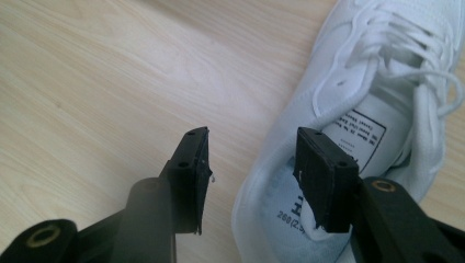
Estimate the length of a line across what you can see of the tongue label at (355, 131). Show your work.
Real size ≈ 3.0 cm
Opposite edges: (342, 116), (374, 152)
Size in pixels = √((374 − 342)² + (152 − 116)²) = 48 px
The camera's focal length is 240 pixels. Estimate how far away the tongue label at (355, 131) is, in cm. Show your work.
Distance = focal length × real size / size in pixels = 240 × 3.0 / 48 = 15.0 cm
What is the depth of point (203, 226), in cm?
20.7
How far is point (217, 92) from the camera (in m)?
0.22
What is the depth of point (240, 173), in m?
0.21
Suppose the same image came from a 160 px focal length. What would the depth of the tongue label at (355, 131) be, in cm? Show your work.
Distance = focal length × real size / size in pixels = 160 × 3.0 / 48 = 10.0 cm
